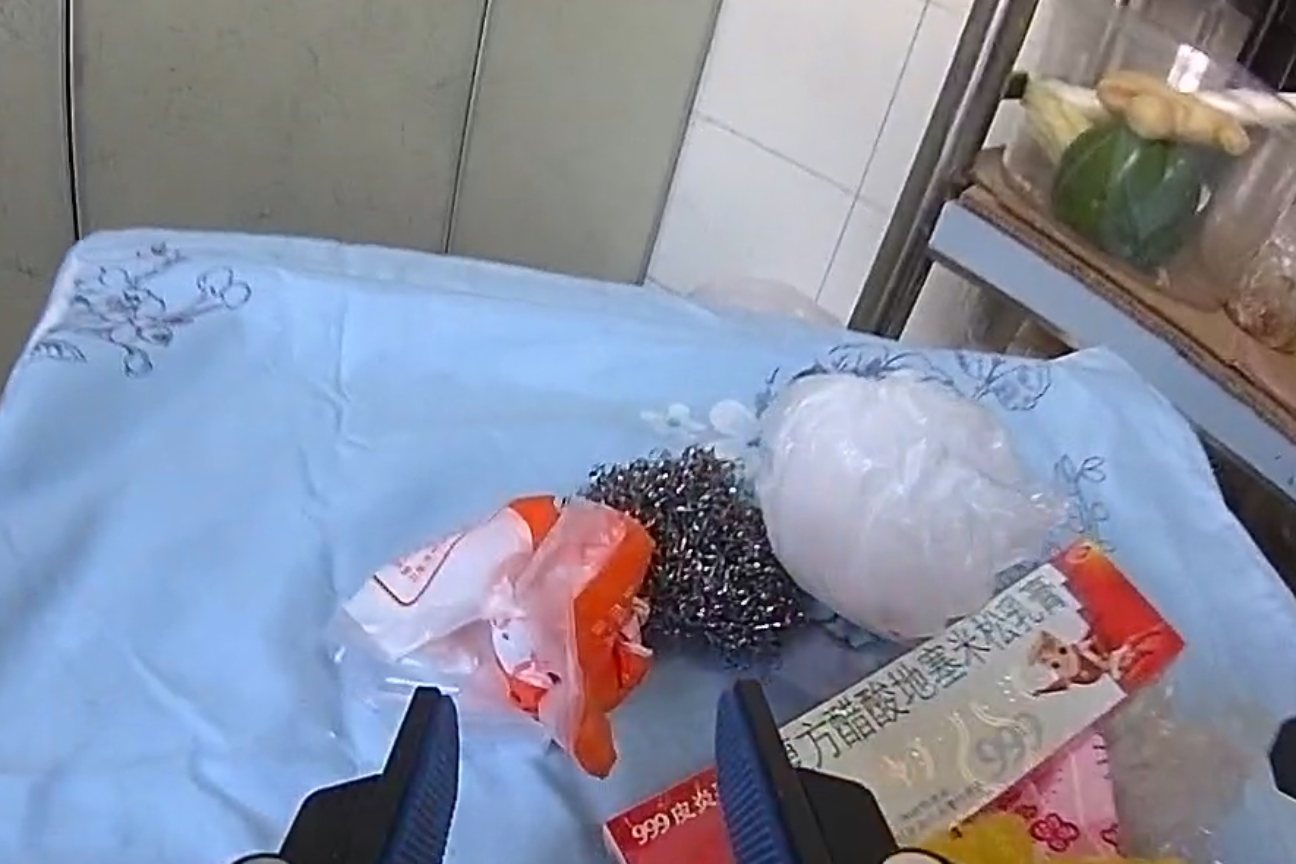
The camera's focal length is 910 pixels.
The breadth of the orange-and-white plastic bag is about 5.5 centimeters.
